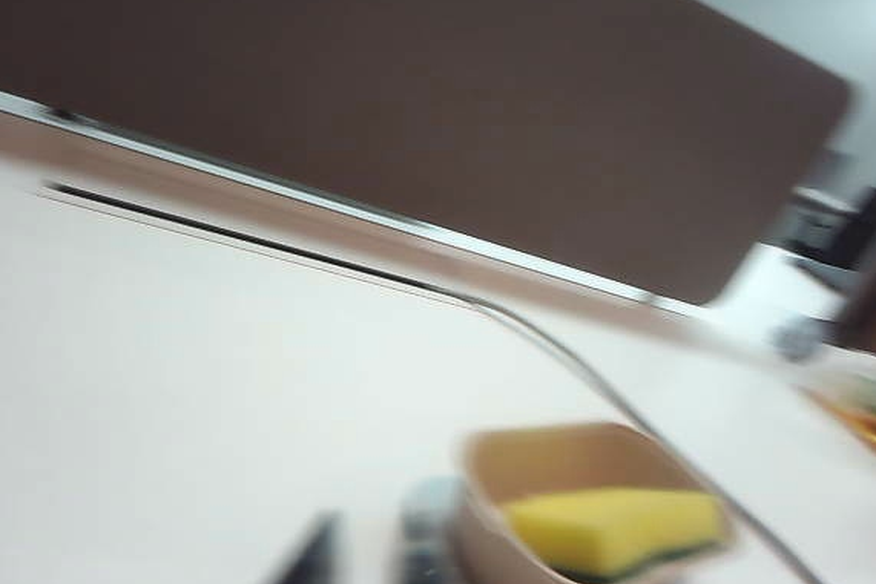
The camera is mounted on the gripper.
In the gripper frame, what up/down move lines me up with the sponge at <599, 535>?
Down 19.7 centimetres
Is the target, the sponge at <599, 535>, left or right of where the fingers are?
right
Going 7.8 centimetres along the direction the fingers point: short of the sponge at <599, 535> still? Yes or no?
Yes
